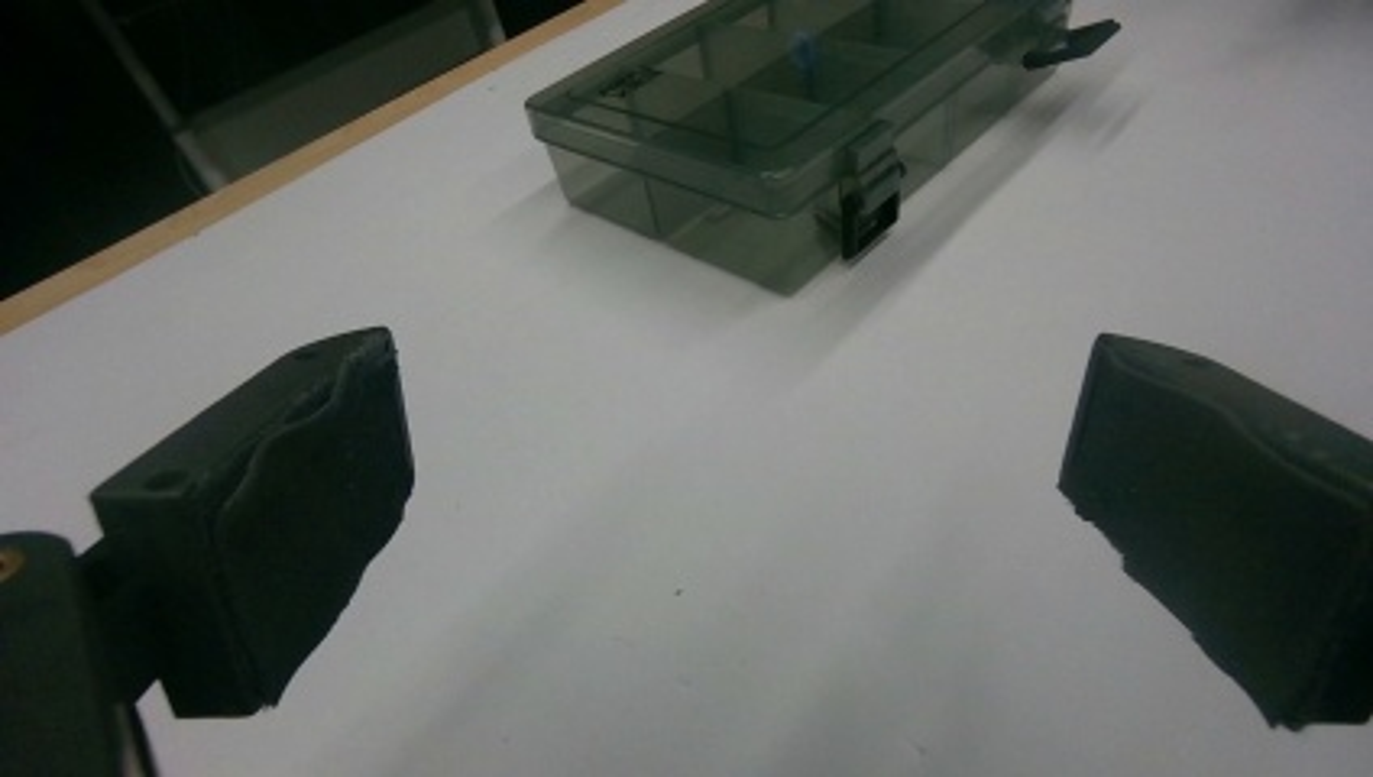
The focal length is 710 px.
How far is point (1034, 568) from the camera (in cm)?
15.6
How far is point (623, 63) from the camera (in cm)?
29.8
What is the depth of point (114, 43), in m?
1.27
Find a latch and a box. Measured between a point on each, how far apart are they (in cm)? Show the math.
Latch: pixel (875, 169), depth ≈ 22.4 cm
Box: pixel (723, 147), depth ≈ 22.6 cm
Difference in the image plane ≈ 4.9 cm
Depth difference = 22.6 − 22.4 = 0.2 cm
Total distance = √(difference in the image plane² + depth difference²) = √(4.9² + 0.2²) = 4.9 cm
